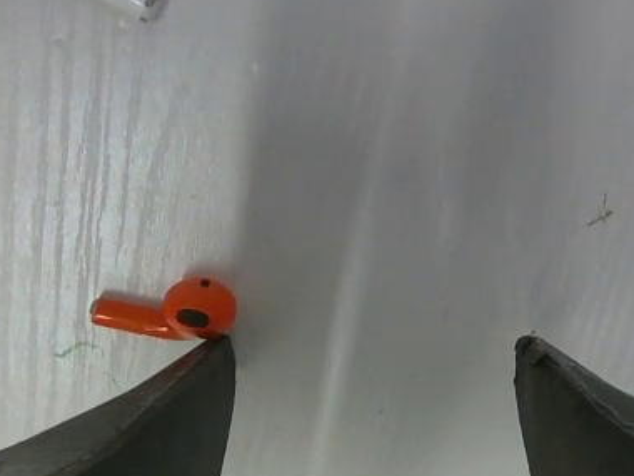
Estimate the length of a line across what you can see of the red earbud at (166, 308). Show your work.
True span ≈ 3.2 cm
Opposite edges: (92, 308), (236, 308)
Apparent span = 236 - 92 = 144 px
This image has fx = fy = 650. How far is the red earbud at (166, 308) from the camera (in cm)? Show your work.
Distance = focal length · true span / apparent span = 650 · 3.2 / 144 = 14.4 cm
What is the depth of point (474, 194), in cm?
14.6
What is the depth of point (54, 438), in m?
0.09
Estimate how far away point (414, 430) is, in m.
0.16
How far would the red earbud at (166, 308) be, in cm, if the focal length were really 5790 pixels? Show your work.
Distance = focal length · true span / apparent span = 5790 · 3.2 / 144 = 128.7 cm
